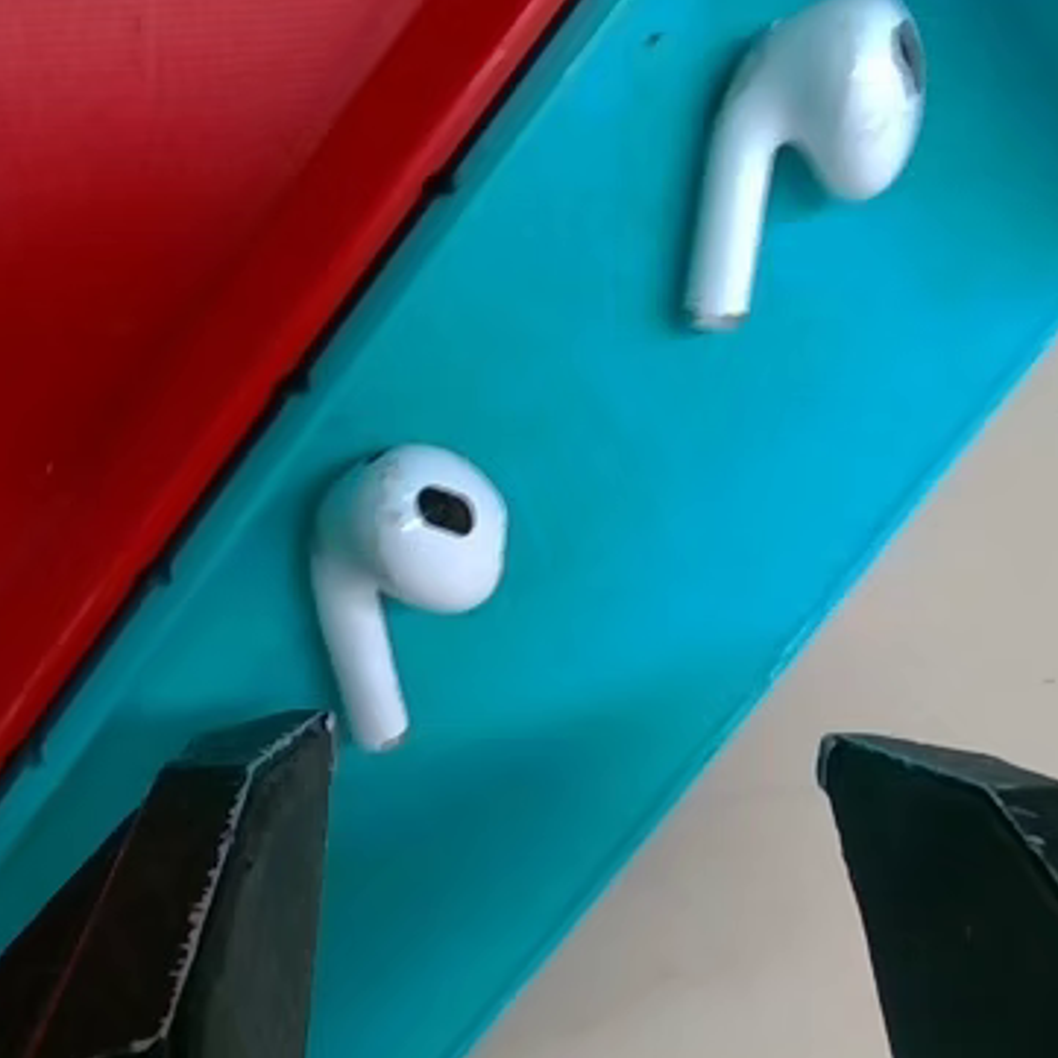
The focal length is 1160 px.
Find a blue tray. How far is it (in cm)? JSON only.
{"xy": [701, 485], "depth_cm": 12.2}
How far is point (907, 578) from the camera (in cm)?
13.5
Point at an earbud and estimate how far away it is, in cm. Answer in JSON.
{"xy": [414, 523], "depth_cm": 9.7}
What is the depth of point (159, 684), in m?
0.105
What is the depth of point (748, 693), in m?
0.134
